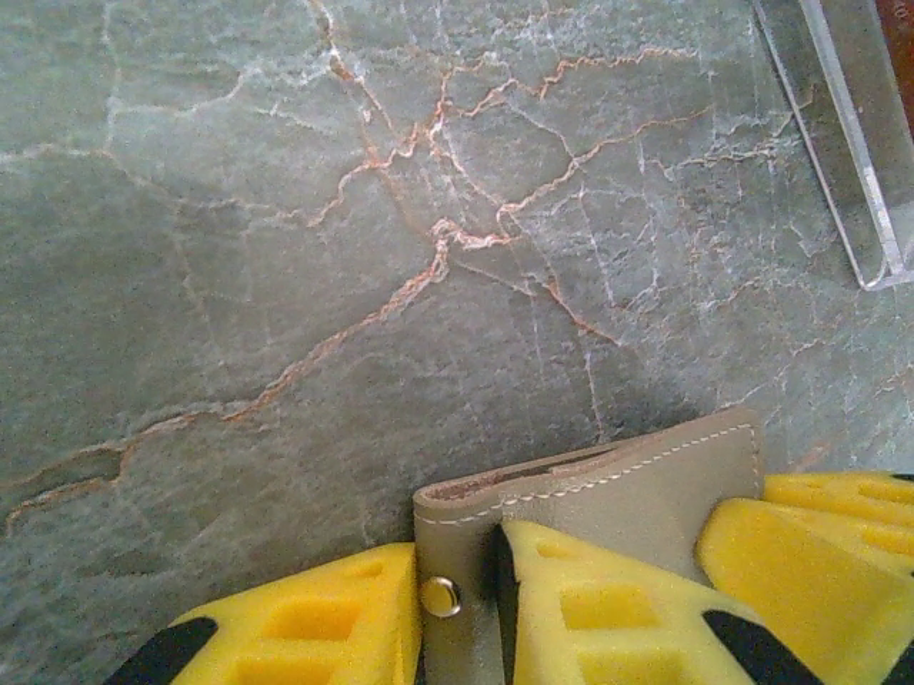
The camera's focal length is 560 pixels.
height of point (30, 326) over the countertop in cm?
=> 0.0 cm.
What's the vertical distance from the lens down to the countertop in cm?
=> 7.9 cm.
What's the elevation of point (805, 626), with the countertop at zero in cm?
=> 3.4 cm.
